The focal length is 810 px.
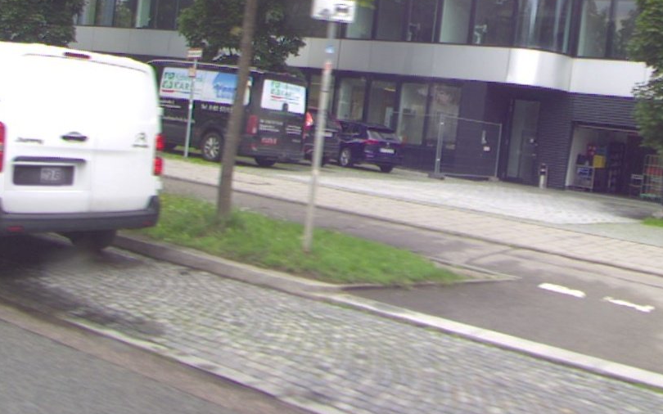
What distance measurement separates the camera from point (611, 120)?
26.1 metres

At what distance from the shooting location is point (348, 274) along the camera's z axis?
7.69 metres

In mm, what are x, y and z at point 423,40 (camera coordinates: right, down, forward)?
(3955, -6843, 33920)

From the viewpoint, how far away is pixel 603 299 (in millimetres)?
7819

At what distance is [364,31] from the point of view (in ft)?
104

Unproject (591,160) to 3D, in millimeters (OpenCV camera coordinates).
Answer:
(9395, -1579, 28293)

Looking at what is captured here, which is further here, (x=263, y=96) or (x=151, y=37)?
(x=151, y=37)

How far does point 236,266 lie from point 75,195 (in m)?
1.58

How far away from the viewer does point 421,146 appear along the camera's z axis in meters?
28.8

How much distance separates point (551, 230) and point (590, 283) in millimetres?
3816

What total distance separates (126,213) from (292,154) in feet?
39.2

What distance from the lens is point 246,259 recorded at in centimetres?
825

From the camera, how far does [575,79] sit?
88.0 ft

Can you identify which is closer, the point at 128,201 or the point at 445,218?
the point at 128,201

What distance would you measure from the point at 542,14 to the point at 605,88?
18.1 ft

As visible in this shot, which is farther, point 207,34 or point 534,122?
point 534,122

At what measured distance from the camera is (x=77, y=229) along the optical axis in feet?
23.8

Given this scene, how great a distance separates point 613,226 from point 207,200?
23.7 feet

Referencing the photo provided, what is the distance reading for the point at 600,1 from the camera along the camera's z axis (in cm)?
2776

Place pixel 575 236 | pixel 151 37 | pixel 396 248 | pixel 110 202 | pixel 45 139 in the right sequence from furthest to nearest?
pixel 151 37, pixel 575 236, pixel 396 248, pixel 110 202, pixel 45 139

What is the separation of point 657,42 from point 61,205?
14.5m

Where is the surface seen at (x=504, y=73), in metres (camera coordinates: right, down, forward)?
(5.88, -4.34, 26.64)

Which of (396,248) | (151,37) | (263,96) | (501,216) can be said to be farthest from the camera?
(151,37)
